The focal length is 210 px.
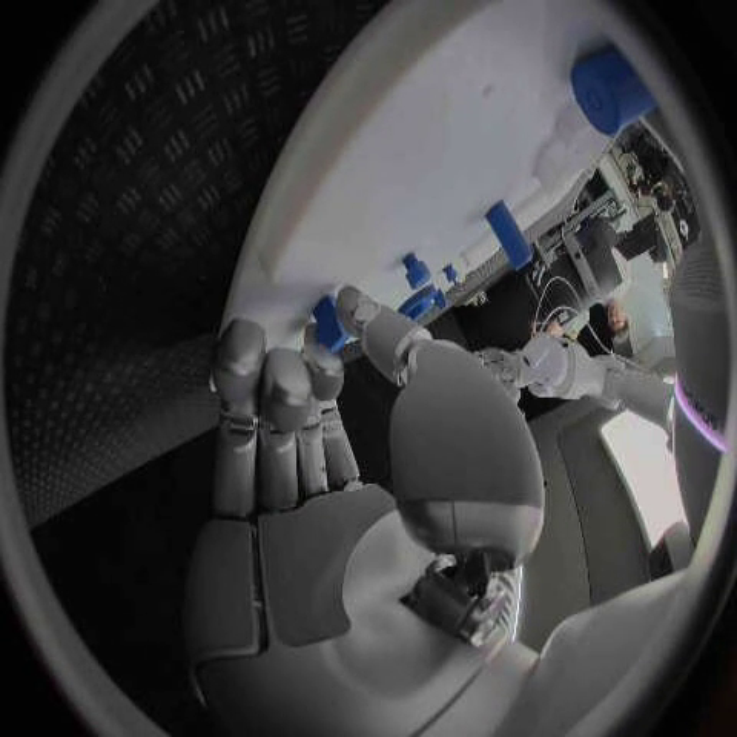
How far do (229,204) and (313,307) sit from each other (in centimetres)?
7.9

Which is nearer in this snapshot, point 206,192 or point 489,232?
point 206,192

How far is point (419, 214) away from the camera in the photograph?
0.239 ft

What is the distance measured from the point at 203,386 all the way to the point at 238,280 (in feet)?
0.319

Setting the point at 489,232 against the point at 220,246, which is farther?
the point at 489,232

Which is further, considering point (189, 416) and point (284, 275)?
point (189, 416)

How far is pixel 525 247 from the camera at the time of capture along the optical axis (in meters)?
0.095

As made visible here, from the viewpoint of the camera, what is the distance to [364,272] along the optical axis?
9.4cm

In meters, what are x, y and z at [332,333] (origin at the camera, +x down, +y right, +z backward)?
(-0.016, -0.017, -0.116)

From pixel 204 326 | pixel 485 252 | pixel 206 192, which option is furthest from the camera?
pixel 485 252

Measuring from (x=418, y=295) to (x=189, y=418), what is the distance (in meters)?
0.267

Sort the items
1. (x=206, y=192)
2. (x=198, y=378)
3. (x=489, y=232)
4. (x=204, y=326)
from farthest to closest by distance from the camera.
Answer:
(x=489, y=232) → (x=198, y=378) → (x=204, y=326) → (x=206, y=192)

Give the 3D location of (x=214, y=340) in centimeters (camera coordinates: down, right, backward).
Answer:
(-1.2, -7.9, -9.3)

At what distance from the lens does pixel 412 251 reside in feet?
0.337

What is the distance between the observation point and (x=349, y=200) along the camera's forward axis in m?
0.048

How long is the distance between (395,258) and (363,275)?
20 millimetres

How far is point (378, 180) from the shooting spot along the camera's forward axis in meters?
0.047

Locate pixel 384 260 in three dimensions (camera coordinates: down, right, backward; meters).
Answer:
(-0.042, 0.011, -0.095)

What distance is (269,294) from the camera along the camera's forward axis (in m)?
0.083

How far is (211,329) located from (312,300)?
5.7 cm

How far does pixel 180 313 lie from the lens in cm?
6.3

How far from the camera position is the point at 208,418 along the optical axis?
17.8 centimetres

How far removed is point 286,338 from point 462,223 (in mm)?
129
